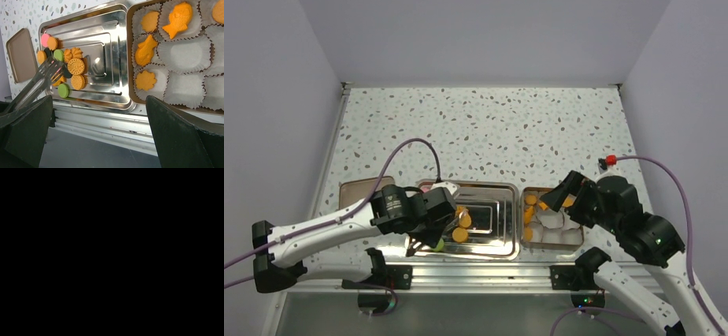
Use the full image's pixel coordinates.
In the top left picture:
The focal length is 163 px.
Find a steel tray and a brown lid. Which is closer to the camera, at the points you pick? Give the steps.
Steel tray: at (101, 32), depth ≈ 40.2 cm
Brown lid: at (21, 54), depth ≈ 65.2 cm
Depths: 40.2 < 65.2
Closer to the camera: steel tray
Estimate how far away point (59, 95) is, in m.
0.542
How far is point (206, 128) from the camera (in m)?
0.070
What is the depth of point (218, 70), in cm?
25.5
